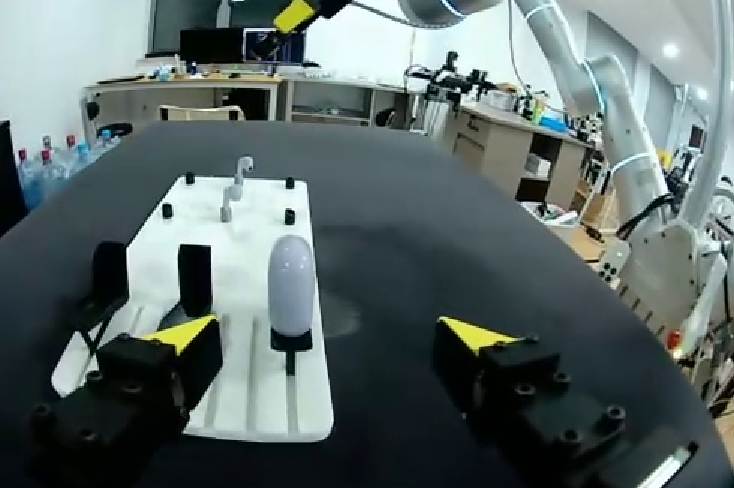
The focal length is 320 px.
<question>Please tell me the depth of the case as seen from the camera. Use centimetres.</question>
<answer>14.5cm</answer>
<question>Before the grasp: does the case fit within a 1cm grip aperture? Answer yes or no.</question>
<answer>No</answer>
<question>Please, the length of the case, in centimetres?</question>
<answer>5.8cm</answer>
